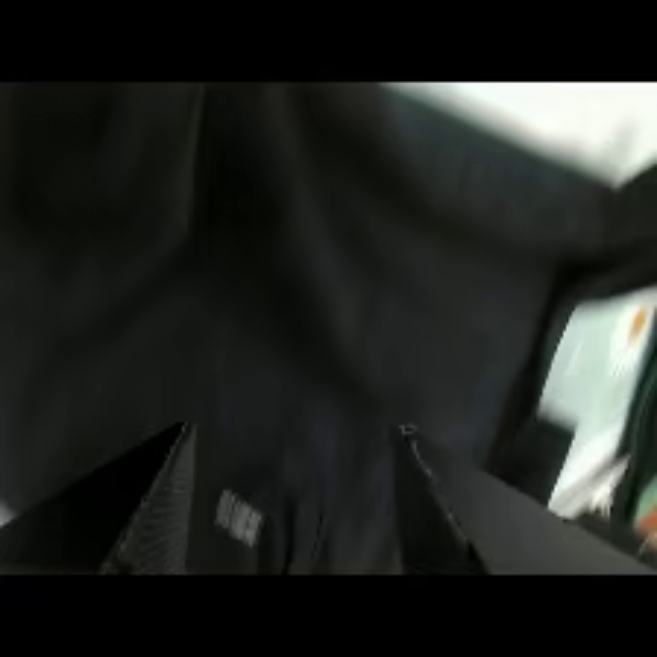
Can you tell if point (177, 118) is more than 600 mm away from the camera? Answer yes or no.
no

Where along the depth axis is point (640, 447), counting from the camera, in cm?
Approximately 82.4 cm.

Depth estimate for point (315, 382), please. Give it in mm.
380 mm, roughly.

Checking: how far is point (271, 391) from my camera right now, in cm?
35.8 cm or so.

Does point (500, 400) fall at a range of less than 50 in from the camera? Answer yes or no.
yes

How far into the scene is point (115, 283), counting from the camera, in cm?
I'd estimate 27.3 cm.

